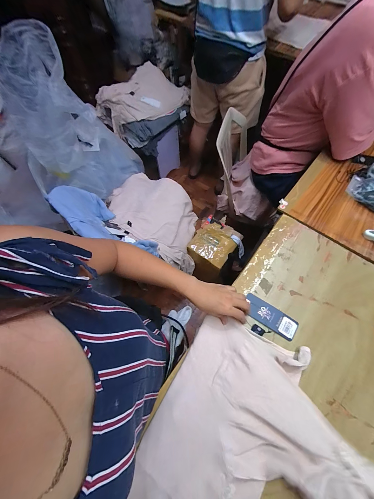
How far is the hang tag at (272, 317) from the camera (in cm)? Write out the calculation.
Opposite edges: (246, 297), (297, 328)
Real span ~ 13.1 cm
Span in pixels = sqrt((297 - 246)**2 + (328 - 297)**2) = 60 px
Focal length ~ 200 px
Depth = focal length * real span / span in pixels = 200 * 13.1 / 60 = 43.7 cm
